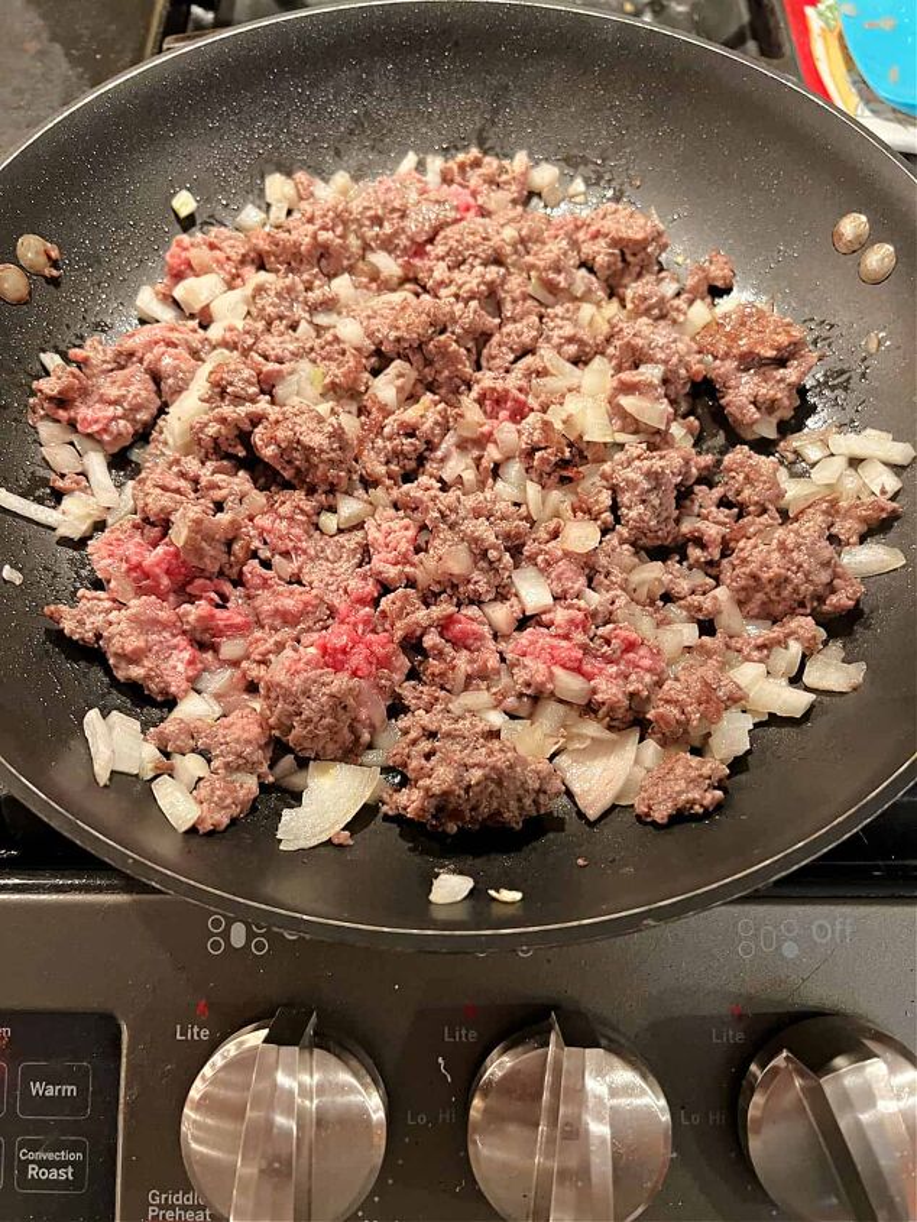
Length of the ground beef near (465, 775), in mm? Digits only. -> 51
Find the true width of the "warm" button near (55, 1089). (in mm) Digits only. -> 20
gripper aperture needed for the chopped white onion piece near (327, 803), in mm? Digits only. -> 20
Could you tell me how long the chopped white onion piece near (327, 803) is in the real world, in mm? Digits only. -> 38
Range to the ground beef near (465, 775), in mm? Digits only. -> 361
